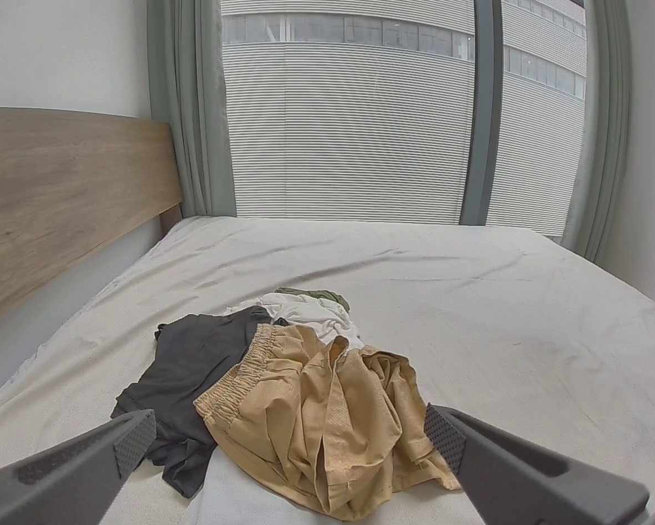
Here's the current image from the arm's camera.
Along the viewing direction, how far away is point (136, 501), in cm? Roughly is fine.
22 centimetres
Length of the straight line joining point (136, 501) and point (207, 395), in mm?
156 millimetres
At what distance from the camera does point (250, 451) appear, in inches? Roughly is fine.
11 inches
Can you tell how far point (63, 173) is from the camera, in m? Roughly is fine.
0.51 metres
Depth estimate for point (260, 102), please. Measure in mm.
1315 millimetres
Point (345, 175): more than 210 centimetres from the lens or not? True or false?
false
